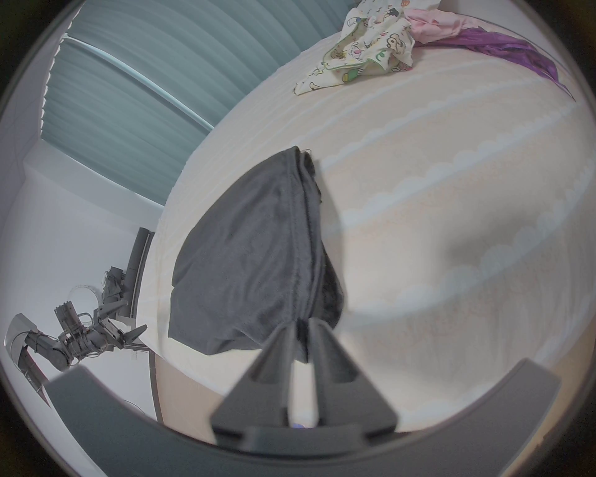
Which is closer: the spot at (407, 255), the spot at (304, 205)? the spot at (407, 255)
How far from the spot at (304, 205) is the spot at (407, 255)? 86 mm
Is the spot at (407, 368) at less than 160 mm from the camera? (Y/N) Y
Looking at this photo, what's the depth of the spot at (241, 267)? 156 mm
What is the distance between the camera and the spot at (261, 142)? 293 mm
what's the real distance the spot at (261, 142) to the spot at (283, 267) 283 mm
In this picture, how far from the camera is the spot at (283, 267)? 127 mm
